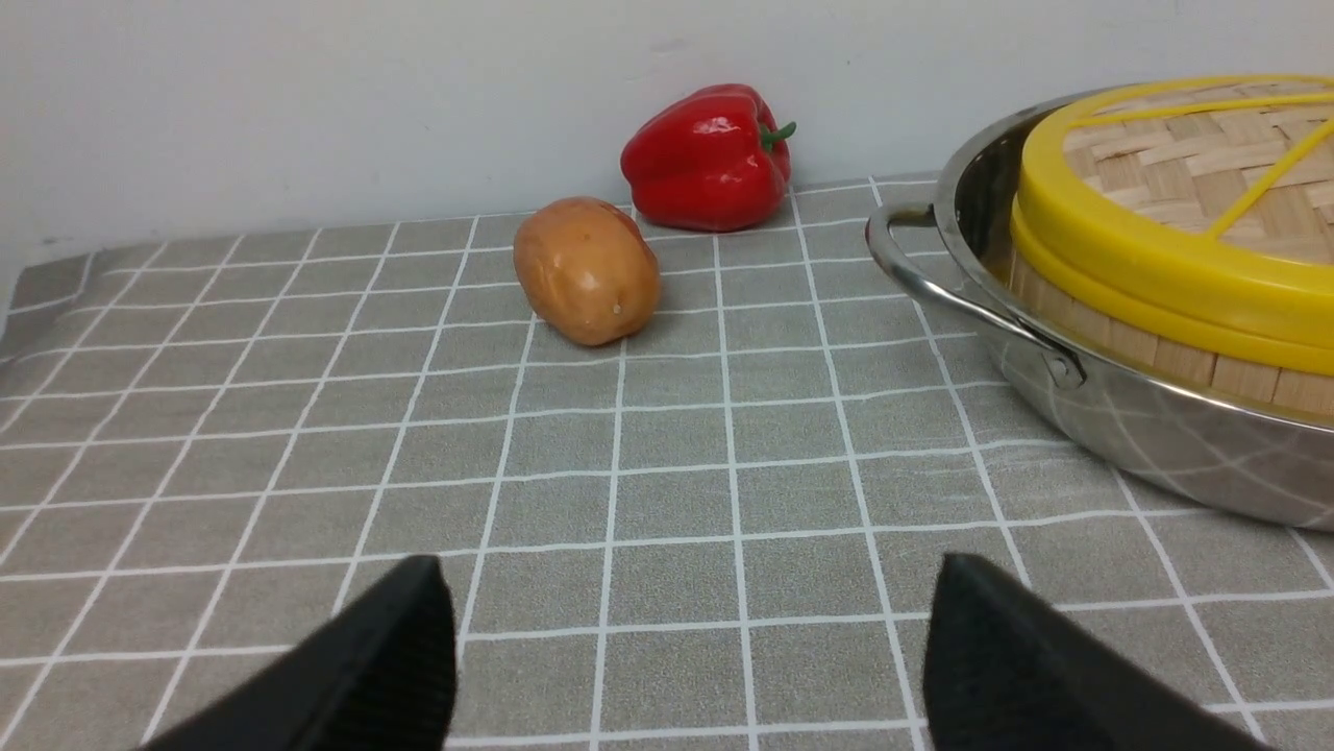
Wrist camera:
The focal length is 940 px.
Is the red pepper skinnier than 5.1 centimetres? -> No.
To head to the pot near [1225, 450], should the red pepper move down or up in the image? -> down
With the pot near [1225, 450] as the reference, is the red pepper to its left or right in the image? -> left
